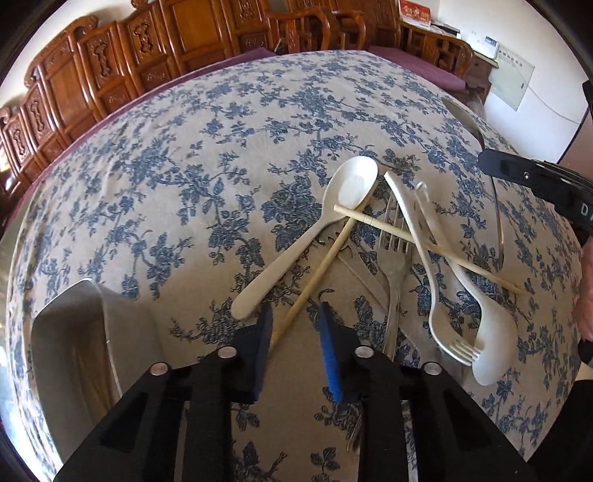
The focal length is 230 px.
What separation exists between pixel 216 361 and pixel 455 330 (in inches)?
5.98

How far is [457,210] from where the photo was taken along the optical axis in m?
0.171

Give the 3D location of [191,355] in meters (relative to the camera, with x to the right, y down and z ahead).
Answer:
(-0.069, 0.068, 0.128)

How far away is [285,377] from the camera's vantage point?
12.1 cm

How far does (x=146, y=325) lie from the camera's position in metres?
0.123

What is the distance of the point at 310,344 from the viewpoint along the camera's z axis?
0.130 m

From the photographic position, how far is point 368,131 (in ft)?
0.731

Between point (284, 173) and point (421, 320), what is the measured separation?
162mm

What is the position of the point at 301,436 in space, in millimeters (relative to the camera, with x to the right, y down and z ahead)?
(3, 110, 104)

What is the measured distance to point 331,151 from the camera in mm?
206

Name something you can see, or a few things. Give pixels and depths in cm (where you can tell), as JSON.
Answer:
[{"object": "cream plastic spoon", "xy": [314, 230], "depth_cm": 16.3}, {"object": "bamboo chopstick", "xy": [314, 278], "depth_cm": 14.9}, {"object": "smooth metal holder", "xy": [92, 333]}, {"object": "metal fork", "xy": [394, 260], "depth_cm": 15.2}, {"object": "pale plastic fork", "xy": [445, 327], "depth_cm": 12.6}]

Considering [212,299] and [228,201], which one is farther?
[228,201]

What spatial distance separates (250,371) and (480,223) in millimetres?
224

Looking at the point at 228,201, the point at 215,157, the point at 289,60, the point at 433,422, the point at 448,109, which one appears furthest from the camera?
the point at 289,60

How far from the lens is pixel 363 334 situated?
5.18 inches

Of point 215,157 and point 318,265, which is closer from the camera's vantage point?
point 318,265

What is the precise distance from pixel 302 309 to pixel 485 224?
192mm

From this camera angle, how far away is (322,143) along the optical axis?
0.212m
